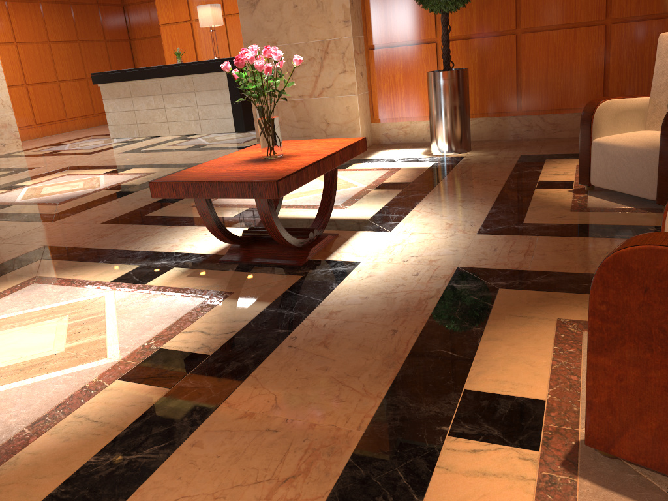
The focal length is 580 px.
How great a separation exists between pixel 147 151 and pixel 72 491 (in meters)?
7.07

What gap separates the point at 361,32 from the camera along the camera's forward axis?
6254 mm

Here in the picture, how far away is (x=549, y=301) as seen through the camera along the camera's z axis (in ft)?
7.67

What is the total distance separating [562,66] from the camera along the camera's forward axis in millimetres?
5633

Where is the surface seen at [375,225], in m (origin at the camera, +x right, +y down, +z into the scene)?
(0.26, -0.01, 3.60)

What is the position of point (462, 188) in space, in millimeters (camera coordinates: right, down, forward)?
(949, -284, 4257)

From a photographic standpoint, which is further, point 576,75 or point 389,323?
point 576,75

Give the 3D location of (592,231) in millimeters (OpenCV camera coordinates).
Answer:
(1380, 21, 3091)

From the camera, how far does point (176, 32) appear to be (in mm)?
11704

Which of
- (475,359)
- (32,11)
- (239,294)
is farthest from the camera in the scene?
(32,11)

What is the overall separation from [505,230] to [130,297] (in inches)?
79.9

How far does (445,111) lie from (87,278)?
3.59 metres

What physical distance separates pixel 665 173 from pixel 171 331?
2733 millimetres

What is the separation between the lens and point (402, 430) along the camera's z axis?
165 centimetres

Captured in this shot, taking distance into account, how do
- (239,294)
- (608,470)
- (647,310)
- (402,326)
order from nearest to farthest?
(647,310), (608,470), (402,326), (239,294)

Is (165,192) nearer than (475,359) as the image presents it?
No

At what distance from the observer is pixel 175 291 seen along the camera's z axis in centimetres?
287

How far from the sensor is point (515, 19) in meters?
5.67

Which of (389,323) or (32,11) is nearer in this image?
(389,323)

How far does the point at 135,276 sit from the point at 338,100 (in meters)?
3.74

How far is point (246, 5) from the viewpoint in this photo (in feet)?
21.0

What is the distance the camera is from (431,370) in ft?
6.35

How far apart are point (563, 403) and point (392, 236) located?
69.1 inches
